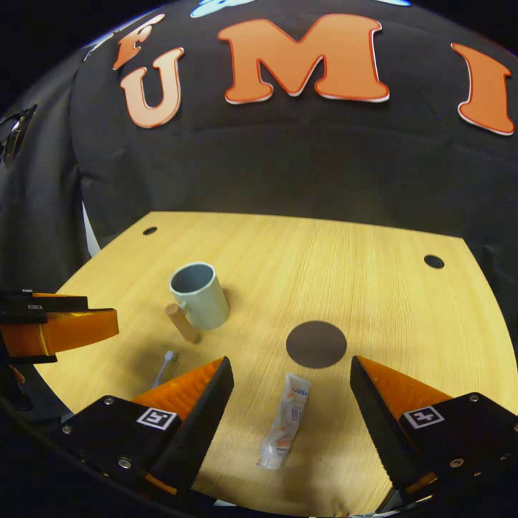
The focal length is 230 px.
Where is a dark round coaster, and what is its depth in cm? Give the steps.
Position in the image: (316, 344)
Endpoints: (285, 344), (347, 344)
Apparent size = 347 - 285 = 62 px
Actual size ≈ 8.0 cm
Depth = focal length * actual size / apparent size = 230 * 8.0 / 62 = 29.7 cm
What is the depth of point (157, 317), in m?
0.323
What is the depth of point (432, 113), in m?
0.270
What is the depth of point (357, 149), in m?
0.384
